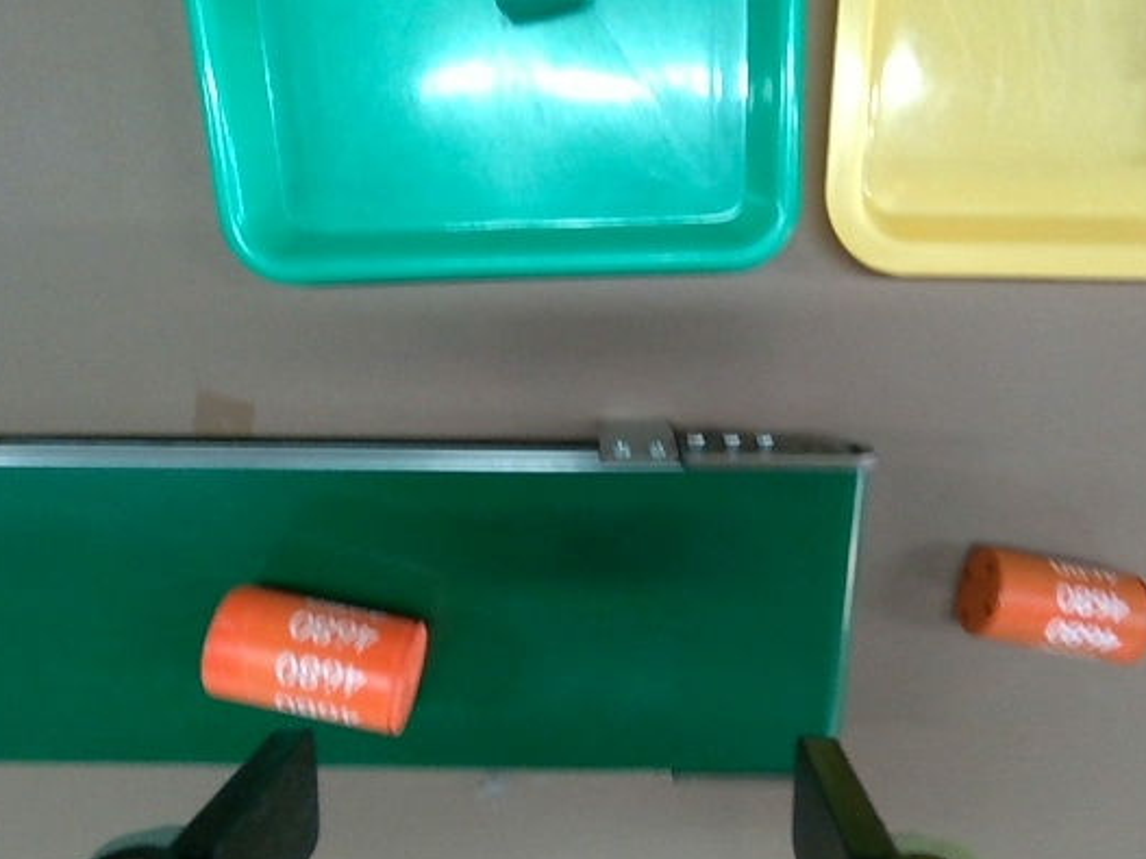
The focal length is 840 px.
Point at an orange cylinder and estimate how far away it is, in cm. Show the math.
Position in the image: (312, 657)
Edges: (208, 636), (419, 680)
Span in pixels = sqrt((419 - 208)^2 + (680 - 636)^2) = 216 px
Real span ≈ 9.1 cm
Distance from the camera = focal length * real span / span in pixels = 840 * 9.1 / 216 = 35.4 cm
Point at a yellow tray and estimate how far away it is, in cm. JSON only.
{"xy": [1020, 107], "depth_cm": 36.7}
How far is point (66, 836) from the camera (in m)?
0.497
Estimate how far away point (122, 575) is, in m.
0.367
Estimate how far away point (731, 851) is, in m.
0.493
